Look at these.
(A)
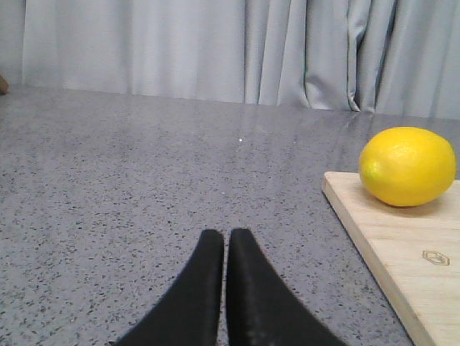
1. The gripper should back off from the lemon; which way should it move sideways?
Left
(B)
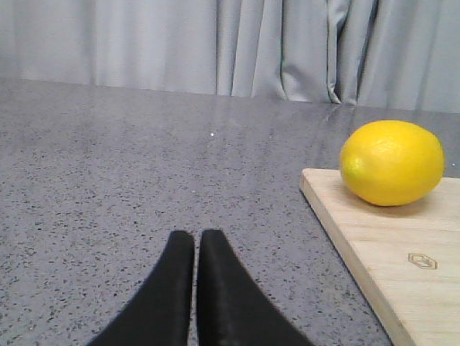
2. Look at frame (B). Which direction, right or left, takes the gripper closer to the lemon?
Right
